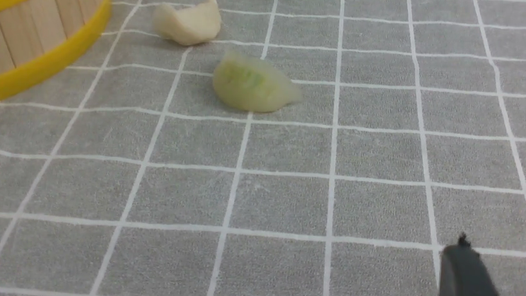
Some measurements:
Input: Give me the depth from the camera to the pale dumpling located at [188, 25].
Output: The depth is 372 mm.
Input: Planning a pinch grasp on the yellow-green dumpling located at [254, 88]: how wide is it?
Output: Something like 30 mm.
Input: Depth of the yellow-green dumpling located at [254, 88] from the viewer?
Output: The depth is 332 mm.
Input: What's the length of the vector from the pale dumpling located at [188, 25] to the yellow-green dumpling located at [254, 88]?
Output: Roughly 74 mm.
